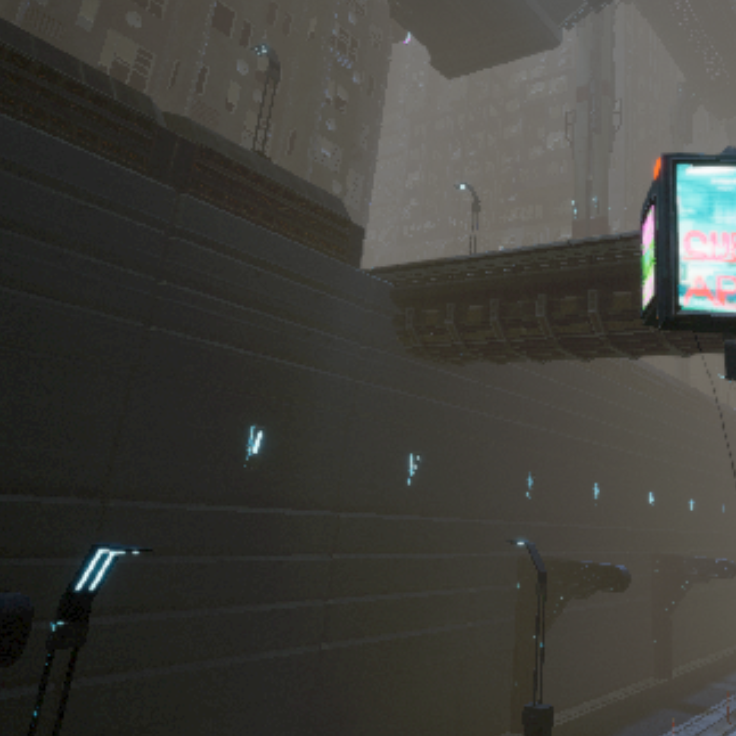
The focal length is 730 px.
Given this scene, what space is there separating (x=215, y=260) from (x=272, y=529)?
5.94m

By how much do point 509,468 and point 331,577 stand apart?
8541 mm

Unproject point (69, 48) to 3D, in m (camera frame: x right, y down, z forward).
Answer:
(-9.58, -10.43, 23.82)

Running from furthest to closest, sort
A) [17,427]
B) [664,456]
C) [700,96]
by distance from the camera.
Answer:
[700,96], [664,456], [17,427]

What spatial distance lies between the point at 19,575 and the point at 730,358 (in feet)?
37.4

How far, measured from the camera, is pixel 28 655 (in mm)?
13521

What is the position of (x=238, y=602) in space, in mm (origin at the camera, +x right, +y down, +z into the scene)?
(-2508, 4632, 16802)

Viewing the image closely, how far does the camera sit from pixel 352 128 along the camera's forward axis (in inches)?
1325

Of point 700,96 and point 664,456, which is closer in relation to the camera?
point 664,456

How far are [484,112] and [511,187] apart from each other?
10.2 metres

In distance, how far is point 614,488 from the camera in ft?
103

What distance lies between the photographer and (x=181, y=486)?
51.6ft

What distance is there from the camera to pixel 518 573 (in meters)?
24.7

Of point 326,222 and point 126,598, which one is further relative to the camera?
point 326,222

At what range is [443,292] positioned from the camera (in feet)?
62.3

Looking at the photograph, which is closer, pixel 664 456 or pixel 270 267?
pixel 270 267

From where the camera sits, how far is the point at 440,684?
864 inches

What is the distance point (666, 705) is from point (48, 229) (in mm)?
26666

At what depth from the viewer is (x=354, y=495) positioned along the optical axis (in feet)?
63.6

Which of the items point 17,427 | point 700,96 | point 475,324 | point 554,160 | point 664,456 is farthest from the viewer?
point 554,160

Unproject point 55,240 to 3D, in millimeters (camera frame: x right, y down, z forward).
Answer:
(-5404, -2366, 13624)

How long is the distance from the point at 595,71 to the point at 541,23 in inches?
542

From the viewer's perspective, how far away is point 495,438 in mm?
24029
